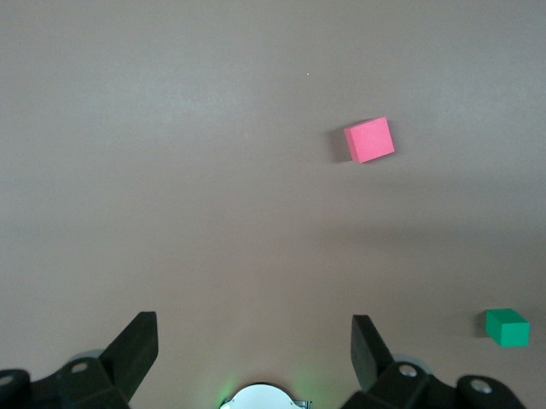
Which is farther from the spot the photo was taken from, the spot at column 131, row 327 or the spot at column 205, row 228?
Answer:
the spot at column 205, row 228
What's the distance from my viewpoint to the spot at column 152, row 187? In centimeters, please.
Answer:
approximately 62.7 centimetres
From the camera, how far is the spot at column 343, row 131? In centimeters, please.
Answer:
approximately 59.0 centimetres
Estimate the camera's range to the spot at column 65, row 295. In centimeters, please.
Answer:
approximately 68.4 centimetres
